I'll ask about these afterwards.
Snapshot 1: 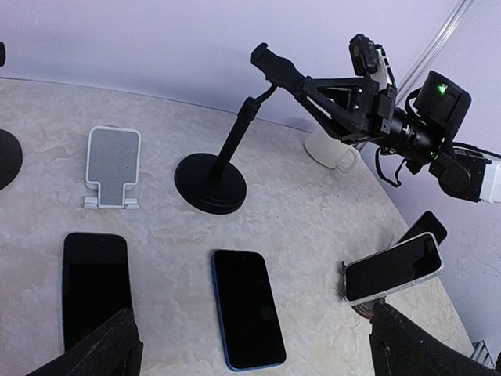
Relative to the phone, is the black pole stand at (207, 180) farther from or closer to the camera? Farther
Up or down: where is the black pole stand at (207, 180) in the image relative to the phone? Up
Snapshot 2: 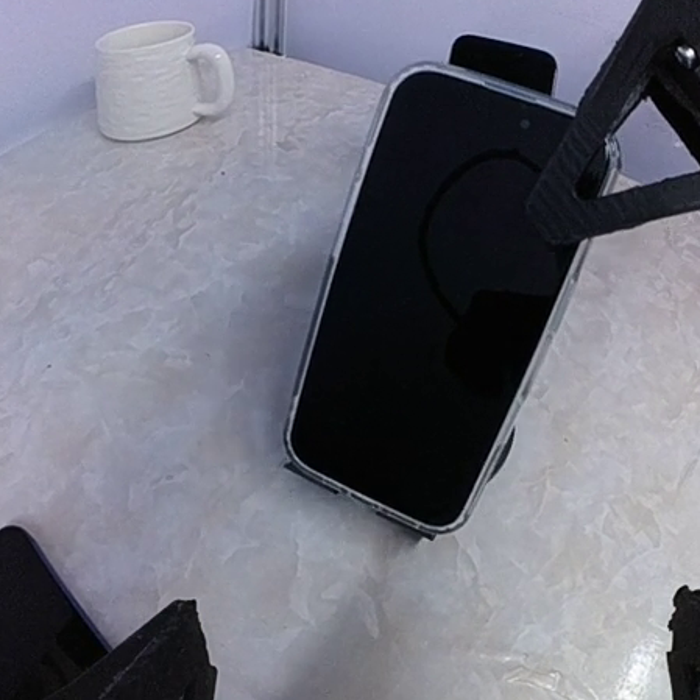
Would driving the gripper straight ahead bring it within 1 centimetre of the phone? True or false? False
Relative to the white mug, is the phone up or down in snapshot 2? Down
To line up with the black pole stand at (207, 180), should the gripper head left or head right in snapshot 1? Left
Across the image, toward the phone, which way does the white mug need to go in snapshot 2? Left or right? Right
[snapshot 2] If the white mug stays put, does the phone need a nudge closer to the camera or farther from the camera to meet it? Farther
